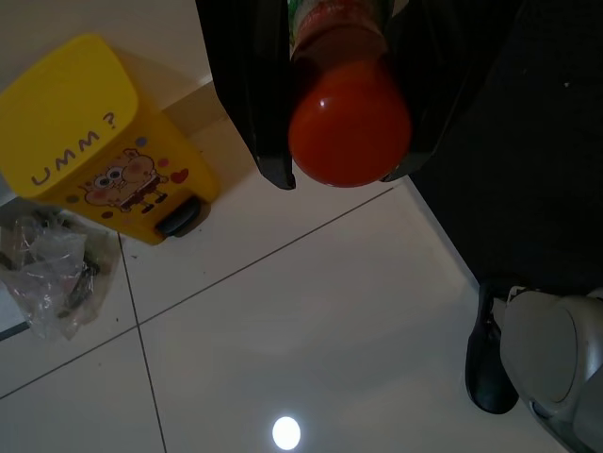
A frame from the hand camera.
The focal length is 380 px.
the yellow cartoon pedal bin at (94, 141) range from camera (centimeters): 41.7
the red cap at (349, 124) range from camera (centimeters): 6.8
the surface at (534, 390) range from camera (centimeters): 28.0
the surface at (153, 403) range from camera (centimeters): 61.2
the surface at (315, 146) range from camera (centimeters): 7.1
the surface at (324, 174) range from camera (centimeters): 7.5
